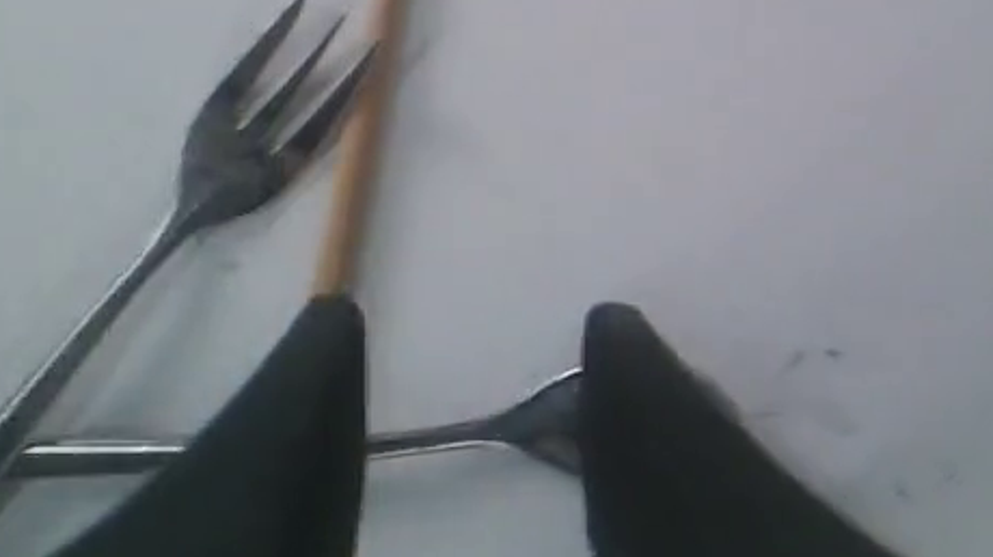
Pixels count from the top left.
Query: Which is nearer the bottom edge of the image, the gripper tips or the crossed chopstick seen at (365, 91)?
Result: the gripper tips
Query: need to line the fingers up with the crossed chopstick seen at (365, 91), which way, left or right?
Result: left
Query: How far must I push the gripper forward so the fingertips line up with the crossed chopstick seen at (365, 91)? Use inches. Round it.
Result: 5 inches
